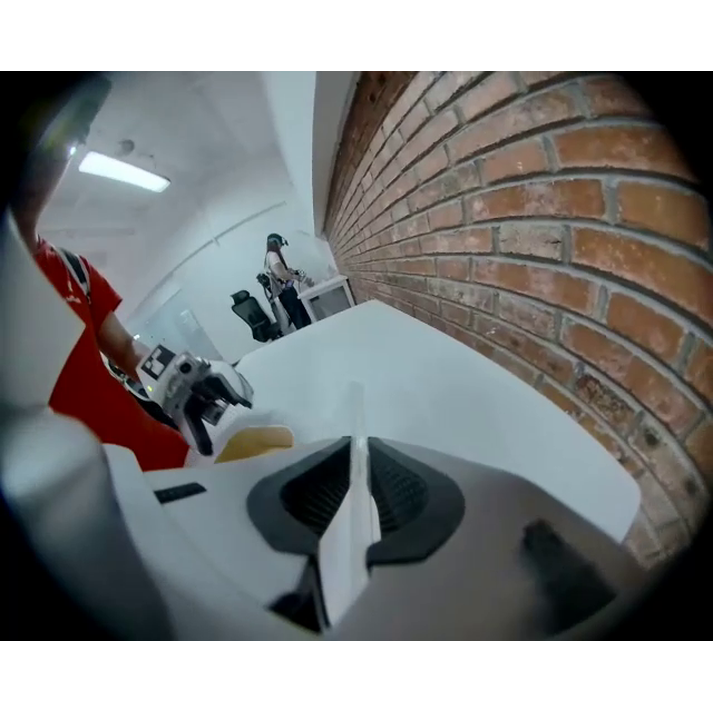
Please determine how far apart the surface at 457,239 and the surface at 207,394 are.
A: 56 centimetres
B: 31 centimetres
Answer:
A
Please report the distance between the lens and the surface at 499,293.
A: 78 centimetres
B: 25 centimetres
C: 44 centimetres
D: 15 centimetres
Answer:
B
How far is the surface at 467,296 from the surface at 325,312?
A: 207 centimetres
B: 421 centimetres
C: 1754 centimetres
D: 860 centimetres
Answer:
A
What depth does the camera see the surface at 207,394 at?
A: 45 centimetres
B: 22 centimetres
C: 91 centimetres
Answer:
B
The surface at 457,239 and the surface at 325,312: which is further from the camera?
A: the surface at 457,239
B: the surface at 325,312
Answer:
B
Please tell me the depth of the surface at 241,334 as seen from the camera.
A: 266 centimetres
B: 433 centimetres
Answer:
A
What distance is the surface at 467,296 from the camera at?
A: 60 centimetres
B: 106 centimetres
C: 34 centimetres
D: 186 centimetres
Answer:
C
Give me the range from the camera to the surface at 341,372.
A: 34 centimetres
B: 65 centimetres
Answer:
A
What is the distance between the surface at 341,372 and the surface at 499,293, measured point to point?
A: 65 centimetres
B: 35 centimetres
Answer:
B
